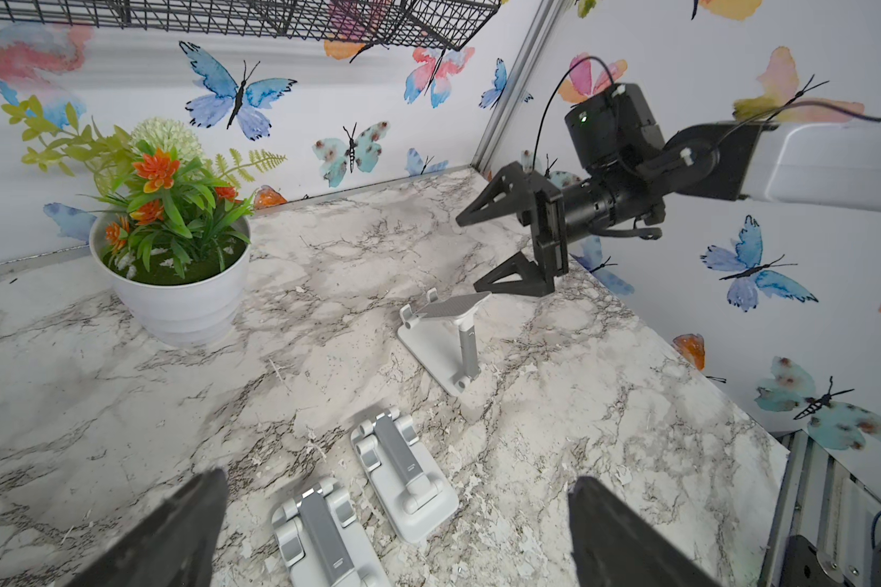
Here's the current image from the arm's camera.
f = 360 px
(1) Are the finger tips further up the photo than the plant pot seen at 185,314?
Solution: No.
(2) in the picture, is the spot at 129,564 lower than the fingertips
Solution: Yes.
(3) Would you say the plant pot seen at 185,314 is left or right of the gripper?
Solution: Left.
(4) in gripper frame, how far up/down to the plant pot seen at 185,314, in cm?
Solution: 8.1 centimetres down.
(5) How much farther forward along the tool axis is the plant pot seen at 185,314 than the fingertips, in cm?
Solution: 21.9 centimetres.
